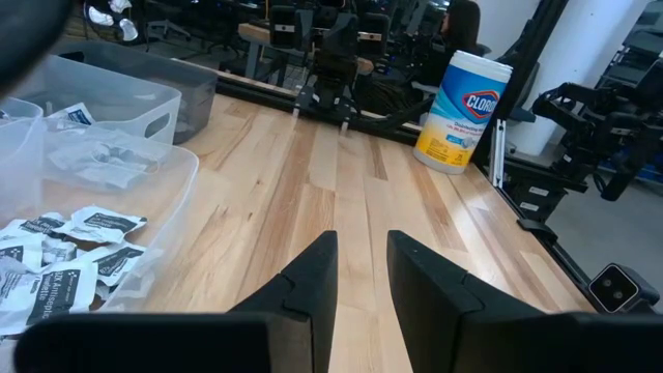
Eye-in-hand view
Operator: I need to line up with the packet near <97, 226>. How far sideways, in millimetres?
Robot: 210 millimetres to the left
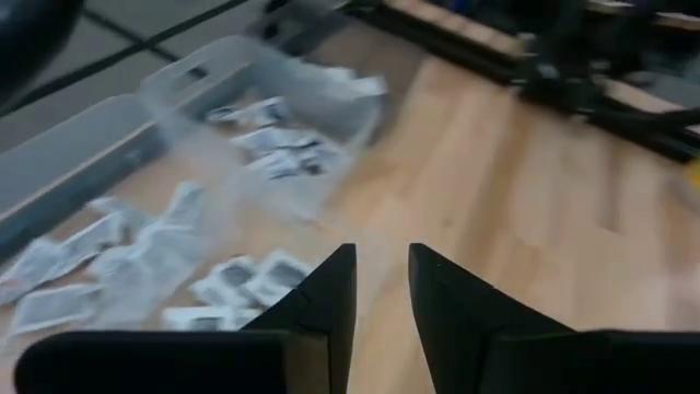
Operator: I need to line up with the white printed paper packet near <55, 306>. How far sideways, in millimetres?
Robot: 232 millimetres to the left
